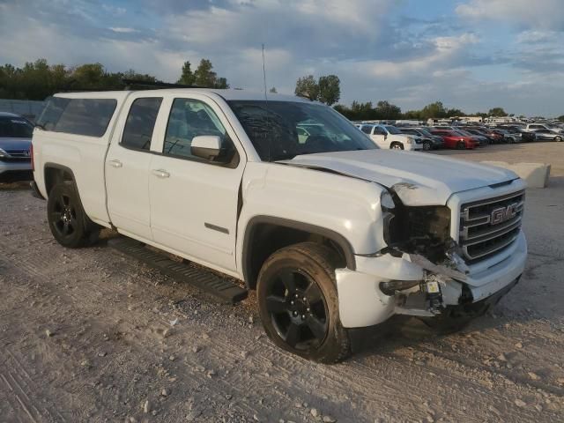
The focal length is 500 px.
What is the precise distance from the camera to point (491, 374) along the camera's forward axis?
3.44 meters

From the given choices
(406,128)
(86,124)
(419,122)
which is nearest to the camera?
(86,124)

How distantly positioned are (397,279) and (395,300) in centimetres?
19

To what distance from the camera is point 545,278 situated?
5453 mm

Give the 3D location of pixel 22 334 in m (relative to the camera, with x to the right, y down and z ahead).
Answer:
(-2.05, 0.97, 3.96)

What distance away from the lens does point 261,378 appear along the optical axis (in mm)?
3369

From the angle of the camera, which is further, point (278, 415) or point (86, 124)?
point (86, 124)

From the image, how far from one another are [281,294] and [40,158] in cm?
439

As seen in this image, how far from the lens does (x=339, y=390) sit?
3.22 meters

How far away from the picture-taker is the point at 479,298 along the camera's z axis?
324cm

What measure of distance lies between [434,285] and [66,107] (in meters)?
5.20

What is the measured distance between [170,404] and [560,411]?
7.72 ft

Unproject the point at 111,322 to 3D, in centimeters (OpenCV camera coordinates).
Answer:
(-144, 93, 423)

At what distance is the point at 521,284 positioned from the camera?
5254mm

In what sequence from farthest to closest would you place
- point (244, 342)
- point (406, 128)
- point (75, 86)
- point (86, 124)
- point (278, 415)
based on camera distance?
point (406, 128), point (75, 86), point (86, 124), point (244, 342), point (278, 415)

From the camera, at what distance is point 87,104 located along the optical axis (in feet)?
19.4

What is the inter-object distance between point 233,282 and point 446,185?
2.34m

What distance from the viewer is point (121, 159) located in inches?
197

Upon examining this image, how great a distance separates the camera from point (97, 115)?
18.6 ft

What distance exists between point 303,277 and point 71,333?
1.96 m

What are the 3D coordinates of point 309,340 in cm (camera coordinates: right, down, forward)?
(20, 94, 364)

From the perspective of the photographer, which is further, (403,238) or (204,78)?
(204,78)

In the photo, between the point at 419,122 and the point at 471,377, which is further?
the point at 419,122
